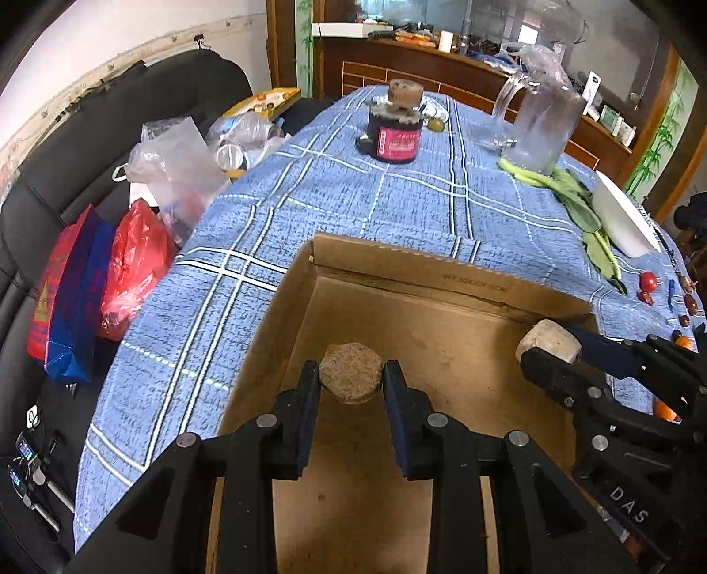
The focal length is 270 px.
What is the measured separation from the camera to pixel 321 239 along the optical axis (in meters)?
0.15

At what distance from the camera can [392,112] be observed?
22.2 centimetres

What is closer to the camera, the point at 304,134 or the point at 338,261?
the point at 338,261

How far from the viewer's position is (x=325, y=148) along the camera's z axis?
10.06 inches

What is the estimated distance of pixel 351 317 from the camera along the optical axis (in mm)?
166

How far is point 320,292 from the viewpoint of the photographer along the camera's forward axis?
0.17 meters

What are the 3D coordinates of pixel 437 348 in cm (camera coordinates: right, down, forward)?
(5.2, 3.1, 15.7)

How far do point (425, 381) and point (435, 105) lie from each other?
0.44 meters

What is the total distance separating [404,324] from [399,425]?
9.2 cm

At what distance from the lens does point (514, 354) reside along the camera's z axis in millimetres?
156

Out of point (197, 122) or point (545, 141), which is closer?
point (545, 141)

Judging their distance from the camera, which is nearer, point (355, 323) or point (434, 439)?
point (434, 439)

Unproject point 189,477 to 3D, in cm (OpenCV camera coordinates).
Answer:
(-4.2, 4.7, 4.9)

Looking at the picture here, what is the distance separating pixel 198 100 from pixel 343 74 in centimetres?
54.9

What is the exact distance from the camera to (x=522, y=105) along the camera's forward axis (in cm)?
22.7

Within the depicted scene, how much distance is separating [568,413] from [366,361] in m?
0.16

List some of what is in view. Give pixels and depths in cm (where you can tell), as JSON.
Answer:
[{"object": "open cardboard box", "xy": [442, 274], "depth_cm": 15.2}, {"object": "round brown fruit", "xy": [351, 371], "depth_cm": 11.0}, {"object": "glass pitcher", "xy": [544, 124]}, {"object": "blue plaid tablecloth", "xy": [398, 199], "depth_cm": 22.6}, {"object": "red label", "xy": [396, 133], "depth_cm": 23.1}]

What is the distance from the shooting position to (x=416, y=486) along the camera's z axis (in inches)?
4.50
